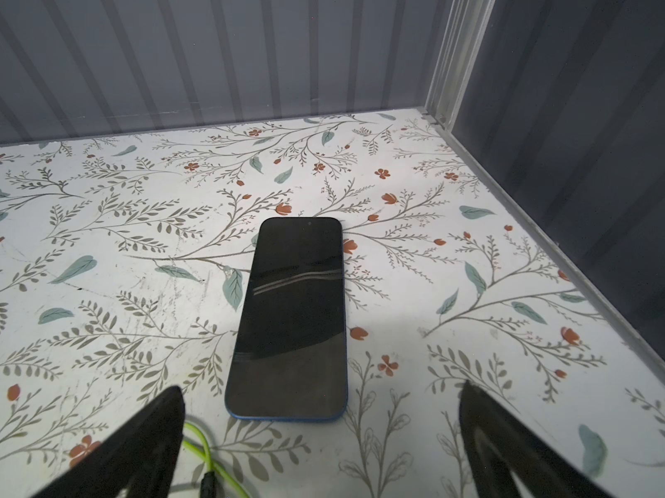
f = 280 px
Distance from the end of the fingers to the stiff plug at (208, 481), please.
Approximately 92 millimeters
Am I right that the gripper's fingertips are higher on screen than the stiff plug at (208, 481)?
Yes
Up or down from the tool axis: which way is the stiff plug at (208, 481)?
Down
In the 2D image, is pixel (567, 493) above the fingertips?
No
